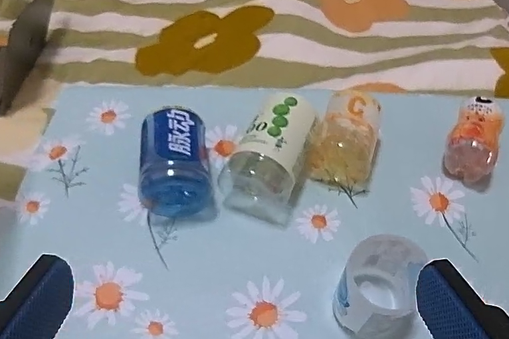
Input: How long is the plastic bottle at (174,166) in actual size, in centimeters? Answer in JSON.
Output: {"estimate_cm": 10.4}
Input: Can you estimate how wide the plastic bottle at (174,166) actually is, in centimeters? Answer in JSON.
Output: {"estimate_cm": 5.9}
